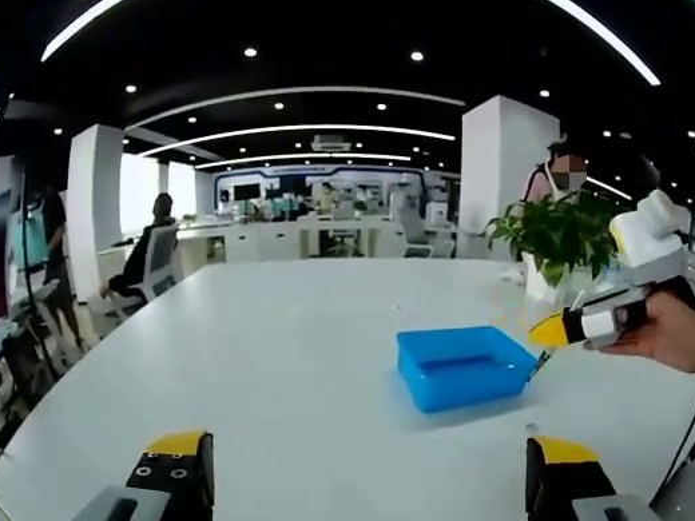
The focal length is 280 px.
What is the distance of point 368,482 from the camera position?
193mm

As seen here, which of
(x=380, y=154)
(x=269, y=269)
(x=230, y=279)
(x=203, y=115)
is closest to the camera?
(x=230, y=279)

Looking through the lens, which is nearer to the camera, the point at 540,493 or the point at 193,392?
the point at 540,493

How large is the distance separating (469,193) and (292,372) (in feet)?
11.794

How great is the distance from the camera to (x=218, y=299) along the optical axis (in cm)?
68.3

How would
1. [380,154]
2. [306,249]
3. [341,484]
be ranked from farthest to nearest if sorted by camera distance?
[380,154] > [306,249] > [341,484]

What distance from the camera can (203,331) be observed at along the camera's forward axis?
0.499m

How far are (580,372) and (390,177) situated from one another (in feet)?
16.941

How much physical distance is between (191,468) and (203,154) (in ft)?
20.442

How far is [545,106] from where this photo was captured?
8.442 feet

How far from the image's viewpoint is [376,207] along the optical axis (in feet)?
17.304

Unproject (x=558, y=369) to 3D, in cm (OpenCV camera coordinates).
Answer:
(34.5, 16.8, 34.0)

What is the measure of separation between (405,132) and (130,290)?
484.1 cm

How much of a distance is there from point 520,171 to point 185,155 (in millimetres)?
5888

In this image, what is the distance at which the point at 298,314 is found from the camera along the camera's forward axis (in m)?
0.589

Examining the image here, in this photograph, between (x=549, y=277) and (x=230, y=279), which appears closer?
(x=549, y=277)

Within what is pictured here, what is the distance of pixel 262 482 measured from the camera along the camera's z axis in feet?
0.621

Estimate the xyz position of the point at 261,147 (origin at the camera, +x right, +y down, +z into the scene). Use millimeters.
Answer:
(-1716, -2268, 5090)

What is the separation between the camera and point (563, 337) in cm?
19.7

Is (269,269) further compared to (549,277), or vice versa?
(269,269)

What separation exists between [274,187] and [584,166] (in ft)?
16.494

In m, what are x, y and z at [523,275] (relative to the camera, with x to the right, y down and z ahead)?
(0.596, 0.035, 0.826)

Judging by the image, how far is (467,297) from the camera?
700 millimetres
